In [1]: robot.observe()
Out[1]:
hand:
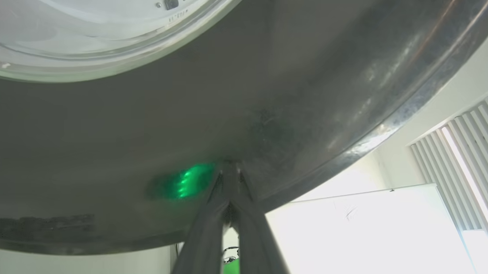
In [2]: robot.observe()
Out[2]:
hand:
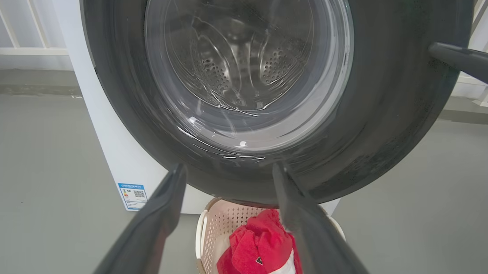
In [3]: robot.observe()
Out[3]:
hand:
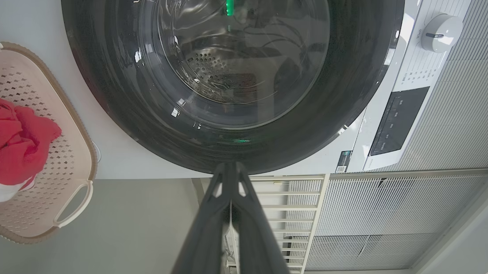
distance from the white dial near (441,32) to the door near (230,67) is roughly 38.0 cm
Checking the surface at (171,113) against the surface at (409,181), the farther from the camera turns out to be the surface at (409,181).
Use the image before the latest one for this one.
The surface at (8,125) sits 95.3 cm from the camera.
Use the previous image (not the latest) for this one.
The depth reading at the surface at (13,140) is 86.4 cm.
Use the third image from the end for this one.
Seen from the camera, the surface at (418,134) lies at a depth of 217.2 cm.
